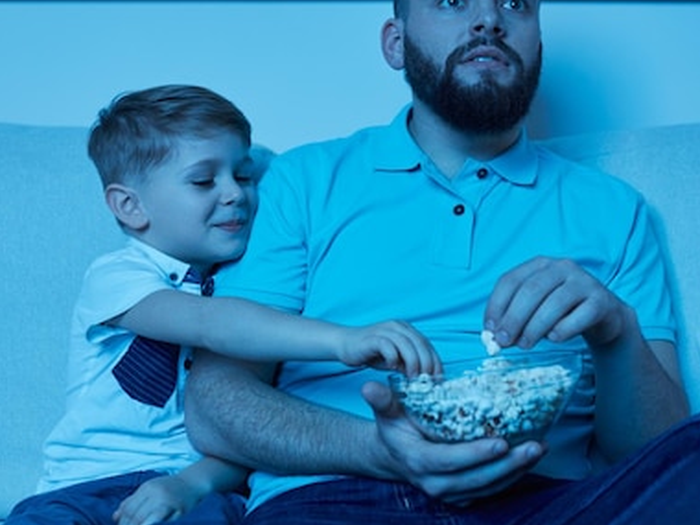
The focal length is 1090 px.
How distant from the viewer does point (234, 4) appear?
1985 millimetres

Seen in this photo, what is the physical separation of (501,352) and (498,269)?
0.22 metres

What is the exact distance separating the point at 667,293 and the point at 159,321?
2.33 feet

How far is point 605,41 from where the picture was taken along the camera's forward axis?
6.40ft

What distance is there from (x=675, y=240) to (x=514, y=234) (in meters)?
0.28

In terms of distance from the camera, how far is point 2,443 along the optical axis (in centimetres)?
166

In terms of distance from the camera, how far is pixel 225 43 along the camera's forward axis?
199 centimetres

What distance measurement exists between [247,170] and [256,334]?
395 mm

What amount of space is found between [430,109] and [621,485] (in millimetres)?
715

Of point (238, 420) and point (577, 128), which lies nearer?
point (238, 420)

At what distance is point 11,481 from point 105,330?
28 cm

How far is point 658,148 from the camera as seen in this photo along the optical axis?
1.69 metres

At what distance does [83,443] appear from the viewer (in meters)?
1.55

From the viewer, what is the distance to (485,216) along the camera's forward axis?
1536 mm

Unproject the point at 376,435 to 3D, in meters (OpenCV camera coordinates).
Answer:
(0.03, 0.20, 1.26)

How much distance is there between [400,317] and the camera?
4.82 feet

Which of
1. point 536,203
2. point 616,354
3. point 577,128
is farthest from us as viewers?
point 577,128

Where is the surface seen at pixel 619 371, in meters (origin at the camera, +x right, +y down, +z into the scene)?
(0.33, 0.13, 1.32)

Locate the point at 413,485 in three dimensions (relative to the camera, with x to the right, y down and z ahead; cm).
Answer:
(7, 26, 127)

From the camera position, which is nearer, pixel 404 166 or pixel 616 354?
pixel 616 354

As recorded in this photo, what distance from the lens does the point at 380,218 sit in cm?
153

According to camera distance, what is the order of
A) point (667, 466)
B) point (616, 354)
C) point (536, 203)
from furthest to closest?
1. point (536, 203)
2. point (616, 354)
3. point (667, 466)

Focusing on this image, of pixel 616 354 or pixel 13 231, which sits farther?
pixel 13 231
